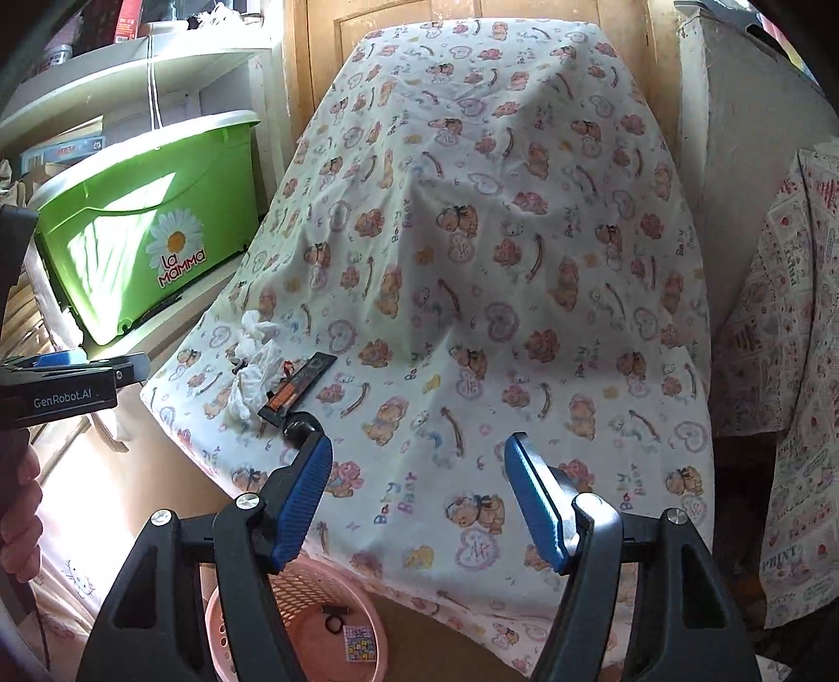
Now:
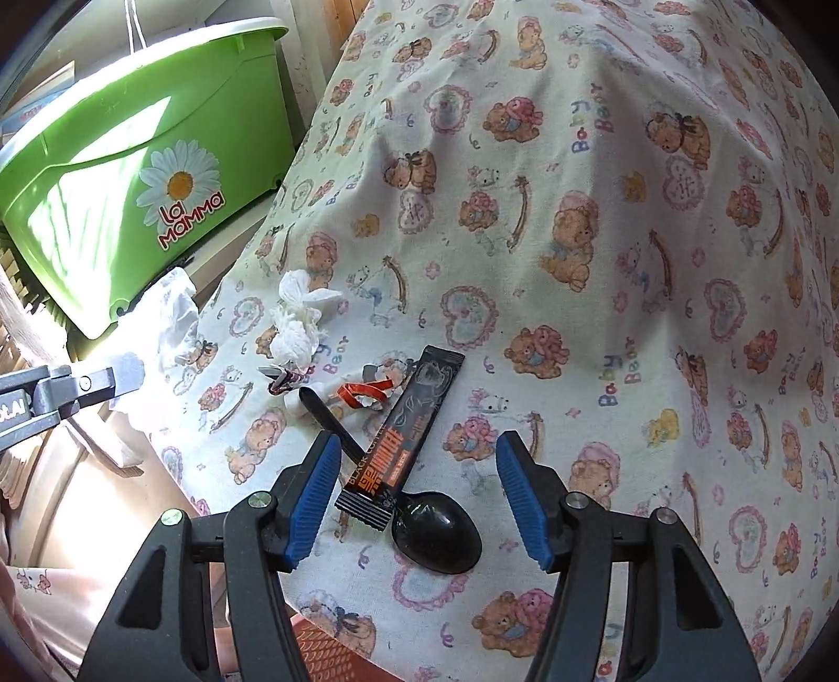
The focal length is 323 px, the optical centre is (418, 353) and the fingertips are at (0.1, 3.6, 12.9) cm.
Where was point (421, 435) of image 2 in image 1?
[304, 388]
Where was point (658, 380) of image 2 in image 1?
[437, 362]
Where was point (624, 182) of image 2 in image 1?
[416, 255]
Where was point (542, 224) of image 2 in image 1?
[376, 283]
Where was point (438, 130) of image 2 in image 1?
[333, 230]
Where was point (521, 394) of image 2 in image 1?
[362, 374]
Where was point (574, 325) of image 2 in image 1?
[393, 337]
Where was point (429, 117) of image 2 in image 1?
[329, 221]
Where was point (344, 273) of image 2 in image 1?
[279, 313]
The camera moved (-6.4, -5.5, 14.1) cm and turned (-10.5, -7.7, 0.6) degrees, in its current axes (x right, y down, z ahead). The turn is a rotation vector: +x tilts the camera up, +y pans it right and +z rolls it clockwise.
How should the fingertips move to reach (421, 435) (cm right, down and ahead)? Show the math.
Match in image 1: (304, 388)
Lens distortion: small
Without the rotation = (304, 388) rotated by (10.5, 7.7, -0.6) degrees = (351, 329)
Disparity in y = 329 − 435 = -106 px
Pixels from centre = 329 − 353 = -24 px
Depth = (focal length × move down − pixels from centre × move ahead) / disparity = (323 × (-5.5) − (-24) × 14.1) / (-106) = (-1776.5 − (-338.4)) / (-106) = -1438.1 / (-106) = 13.6 cm
Right of the camera = (x − centre x) × depth / focal length = (421 − 418) × 13.6 / 323 = 0.1 cm
Down from the camera = (y − centre y) × depth / focal length = (435 − 353) × 13.6 / 323 = 3.5 cm
From the fingertips = (right, down, depth) − fingertips = (0.1, 3.5, 13.6) − (0.1, 3.6, 12.9) = (0.0, -0.1, 0.7) cm
Between the fingers? maybe
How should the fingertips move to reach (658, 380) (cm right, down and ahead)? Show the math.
Match in image 1: (437, 362)
Lens distortion: too large to triangulate
Estimated depth ≈ 12.3 cm
Right of the camera ≈ 11.5 cm
Down from the camera ≈ 1.3 cm
From the fingertips = (right, down, depth) − fingertips = (11.5, 1.3, 12.3) − (0.1, 3.6, 12.9) = (11.4, -2.3, -0.6) cm
Between the fingers? no
